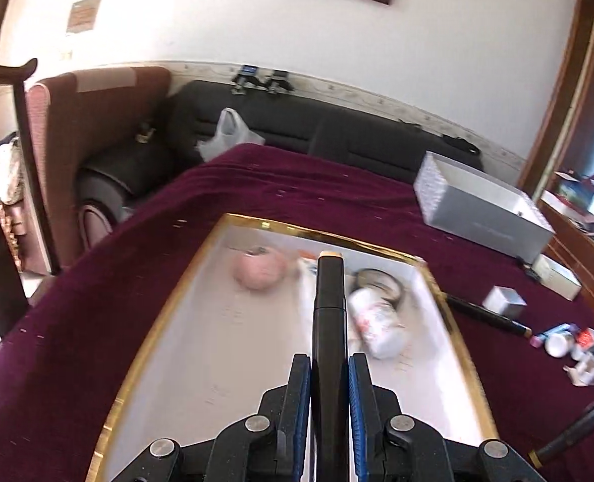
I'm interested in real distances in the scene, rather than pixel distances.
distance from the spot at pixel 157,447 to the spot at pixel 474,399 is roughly 8.5 inches
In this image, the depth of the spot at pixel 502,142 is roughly 63.4 inches.
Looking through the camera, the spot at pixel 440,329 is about 10.4 inches away.
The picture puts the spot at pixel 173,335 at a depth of 7.9 inches.
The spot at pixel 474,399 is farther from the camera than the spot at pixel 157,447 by 4.7 inches.
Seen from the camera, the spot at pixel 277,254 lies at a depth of 12.0 inches.
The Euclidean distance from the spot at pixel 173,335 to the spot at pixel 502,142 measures 82.9 inches.
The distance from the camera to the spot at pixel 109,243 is 11.4 inches.
